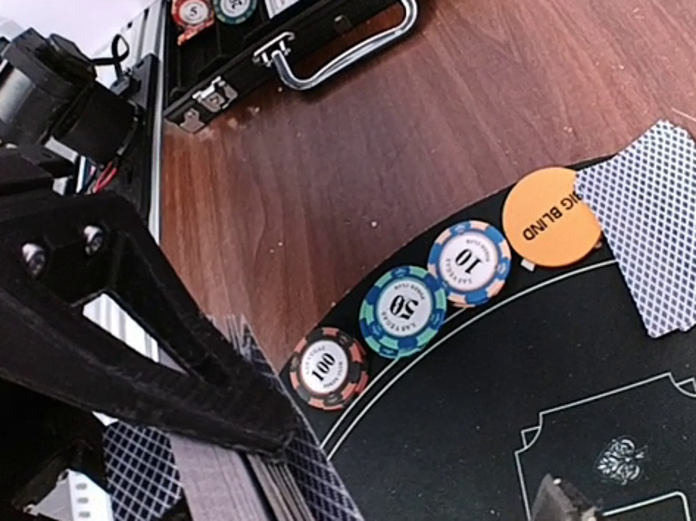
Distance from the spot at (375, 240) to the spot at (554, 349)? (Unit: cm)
About 10.9cm

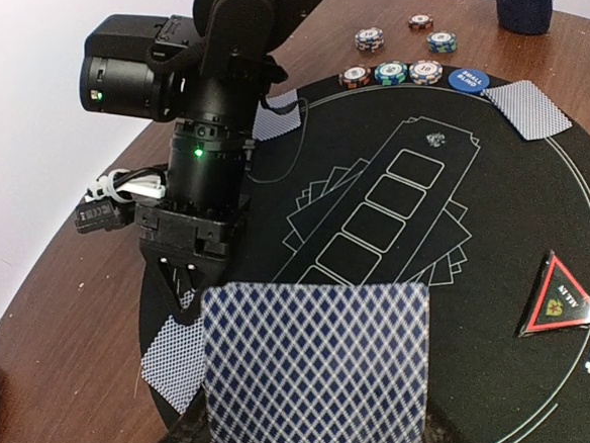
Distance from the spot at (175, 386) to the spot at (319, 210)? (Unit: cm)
About 20.1cm

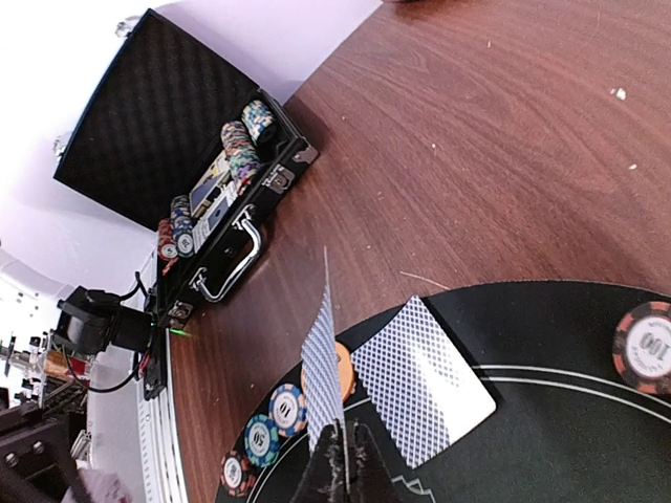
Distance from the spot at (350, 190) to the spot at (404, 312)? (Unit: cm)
About 12.7cm

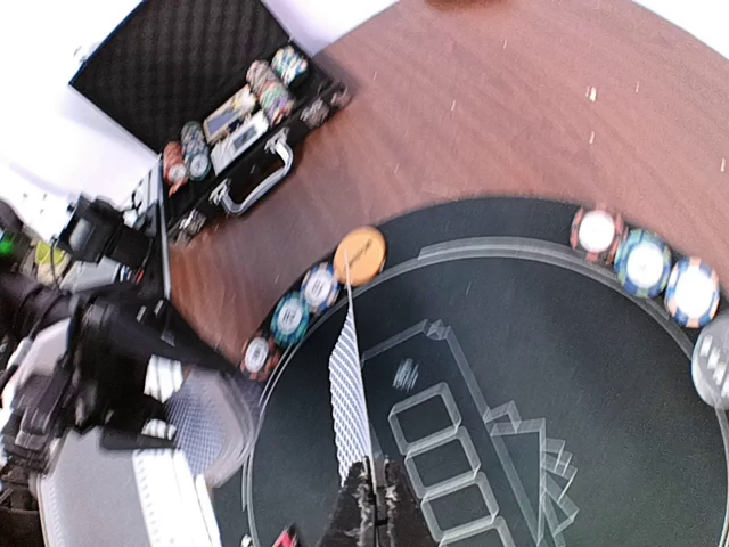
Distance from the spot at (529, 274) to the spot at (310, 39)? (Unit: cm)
About 50.8cm

